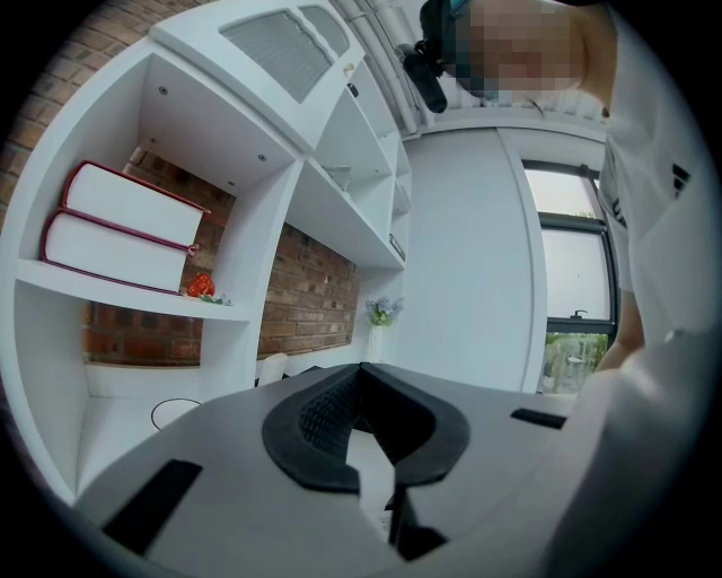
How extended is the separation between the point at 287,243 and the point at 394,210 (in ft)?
1.962

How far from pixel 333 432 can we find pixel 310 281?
65.5cm

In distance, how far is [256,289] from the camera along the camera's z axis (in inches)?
7.66

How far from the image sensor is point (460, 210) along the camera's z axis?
1.034 metres

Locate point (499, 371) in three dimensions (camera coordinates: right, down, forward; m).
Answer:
(0.807, 0.503, 0.742)

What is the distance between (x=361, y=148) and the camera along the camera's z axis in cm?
51.0

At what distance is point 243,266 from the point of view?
0.740 ft

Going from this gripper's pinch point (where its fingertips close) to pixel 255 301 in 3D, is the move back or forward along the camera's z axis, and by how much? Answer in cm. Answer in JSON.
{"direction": "forward", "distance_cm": 8.4}

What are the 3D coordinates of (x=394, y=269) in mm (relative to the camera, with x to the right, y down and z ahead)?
(186, -77, 856)

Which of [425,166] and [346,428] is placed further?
[425,166]

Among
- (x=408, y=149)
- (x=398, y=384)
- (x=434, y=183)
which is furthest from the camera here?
(x=408, y=149)

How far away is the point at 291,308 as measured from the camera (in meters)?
0.617

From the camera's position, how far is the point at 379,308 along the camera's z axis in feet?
2.457

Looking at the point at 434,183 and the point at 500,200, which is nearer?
the point at 500,200

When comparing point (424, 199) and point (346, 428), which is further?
point (424, 199)

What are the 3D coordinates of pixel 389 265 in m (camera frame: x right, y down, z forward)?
(0.157, -0.091, 0.828)

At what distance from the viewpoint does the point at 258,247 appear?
21.2 cm

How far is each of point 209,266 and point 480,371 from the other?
51.31 inches

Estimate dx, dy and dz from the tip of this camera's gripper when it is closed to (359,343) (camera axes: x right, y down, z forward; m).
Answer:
(-0.001, 0.261, 0.756)

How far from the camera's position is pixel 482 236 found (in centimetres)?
93.9

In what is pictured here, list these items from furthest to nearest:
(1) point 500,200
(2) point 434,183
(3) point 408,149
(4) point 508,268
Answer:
1. (3) point 408,149
2. (2) point 434,183
3. (1) point 500,200
4. (4) point 508,268

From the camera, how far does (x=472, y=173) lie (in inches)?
40.70

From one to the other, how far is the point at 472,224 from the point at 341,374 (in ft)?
4.150

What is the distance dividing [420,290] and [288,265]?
2.442 feet

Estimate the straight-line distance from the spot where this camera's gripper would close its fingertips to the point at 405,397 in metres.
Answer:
0.044

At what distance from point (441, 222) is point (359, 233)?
0.861 meters

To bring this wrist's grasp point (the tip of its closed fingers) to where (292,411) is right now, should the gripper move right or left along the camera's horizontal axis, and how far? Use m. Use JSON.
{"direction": "left", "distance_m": 0.035}
